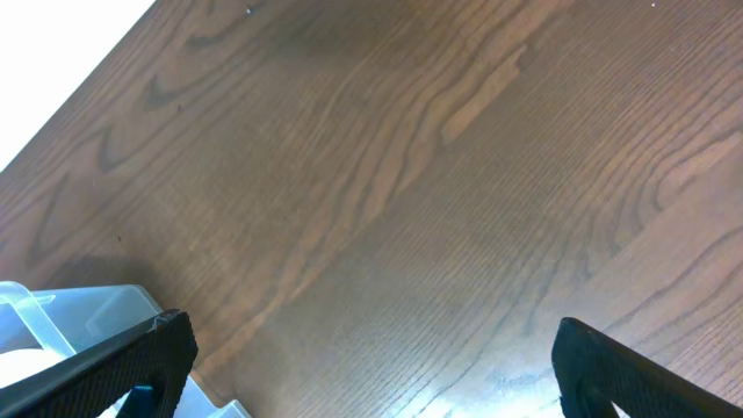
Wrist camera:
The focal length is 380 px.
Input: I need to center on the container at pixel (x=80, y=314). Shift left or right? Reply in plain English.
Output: In the photo, the container at pixel (x=80, y=314) is found to the left of the gripper.
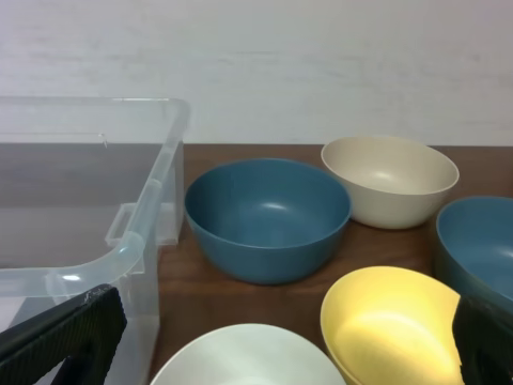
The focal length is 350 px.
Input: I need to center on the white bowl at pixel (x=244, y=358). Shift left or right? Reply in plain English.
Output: In the photo, the white bowl at pixel (x=244, y=358) is found to the left of the gripper.
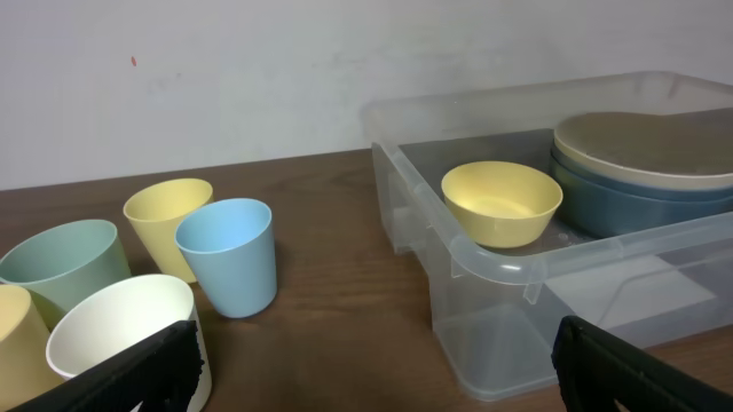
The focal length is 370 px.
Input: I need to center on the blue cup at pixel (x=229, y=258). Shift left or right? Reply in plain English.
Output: In the photo, the blue cup at pixel (x=229, y=258) is found to the left of the gripper.
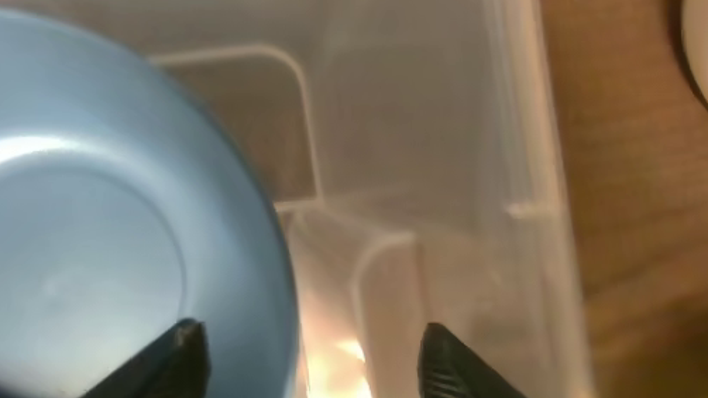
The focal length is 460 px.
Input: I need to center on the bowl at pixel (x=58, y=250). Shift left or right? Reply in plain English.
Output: In the photo, the bowl at pixel (x=58, y=250) is found to the left of the gripper.
